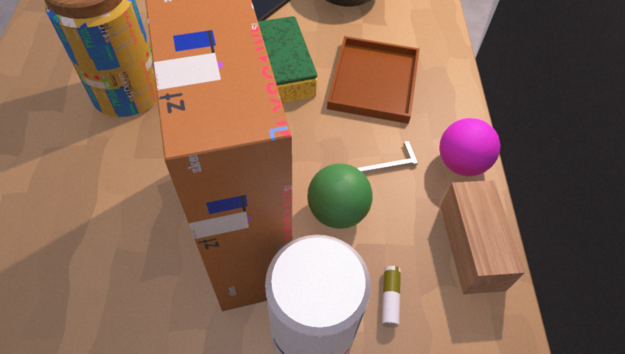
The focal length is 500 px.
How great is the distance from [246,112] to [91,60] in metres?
0.28

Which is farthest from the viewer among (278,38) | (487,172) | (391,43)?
(391,43)

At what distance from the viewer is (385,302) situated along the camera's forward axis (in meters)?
0.41

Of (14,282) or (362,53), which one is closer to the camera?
(14,282)

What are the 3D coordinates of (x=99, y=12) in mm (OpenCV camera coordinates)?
(-180, -138, 418)

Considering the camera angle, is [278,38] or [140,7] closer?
[278,38]

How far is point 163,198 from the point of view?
18.69 inches

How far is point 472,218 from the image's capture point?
42.4 centimetres

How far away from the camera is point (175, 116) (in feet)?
0.80

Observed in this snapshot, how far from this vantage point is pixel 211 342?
403 millimetres

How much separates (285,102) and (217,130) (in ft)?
1.02

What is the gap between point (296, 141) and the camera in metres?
0.52

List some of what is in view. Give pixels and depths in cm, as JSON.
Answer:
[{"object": "hex key", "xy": [394, 164], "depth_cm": 49.7}, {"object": "battery", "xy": [391, 296], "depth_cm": 41.4}, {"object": "box", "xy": [223, 139], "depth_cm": 23.7}, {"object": "ball", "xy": [340, 195], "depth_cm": 41.8}]

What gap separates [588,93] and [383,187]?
62.4cm

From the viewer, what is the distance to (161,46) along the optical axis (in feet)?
0.89

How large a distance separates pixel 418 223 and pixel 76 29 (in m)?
0.35

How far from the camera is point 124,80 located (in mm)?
480

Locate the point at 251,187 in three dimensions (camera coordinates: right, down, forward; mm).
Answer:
(-33, 6, 269)
